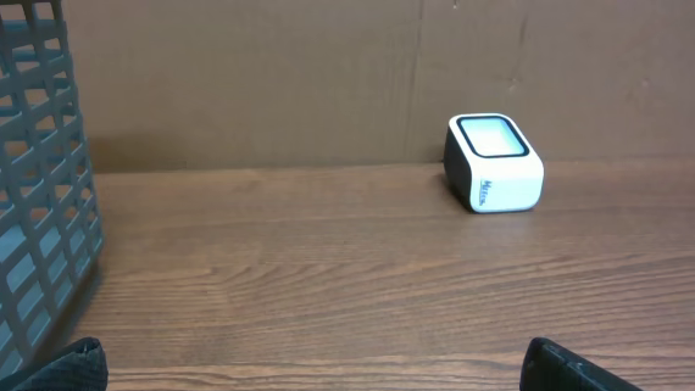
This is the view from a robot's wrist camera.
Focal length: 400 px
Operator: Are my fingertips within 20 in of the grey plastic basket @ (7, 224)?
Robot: yes
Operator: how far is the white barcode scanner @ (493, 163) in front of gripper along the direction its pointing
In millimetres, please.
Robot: For the fingertips to be even with the white barcode scanner @ (493, 163), the arm must advance 371 mm.
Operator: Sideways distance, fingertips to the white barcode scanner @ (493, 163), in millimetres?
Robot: Lining my fingers up with the white barcode scanner @ (493, 163) takes a sideways move of 216 mm right.
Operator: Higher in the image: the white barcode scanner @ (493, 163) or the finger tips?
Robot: The white barcode scanner @ (493, 163) is higher in the image.
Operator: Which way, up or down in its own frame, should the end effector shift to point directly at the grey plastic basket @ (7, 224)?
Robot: In the end effector's frame, the vertical direction toward the grey plastic basket @ (7, 224) is down.
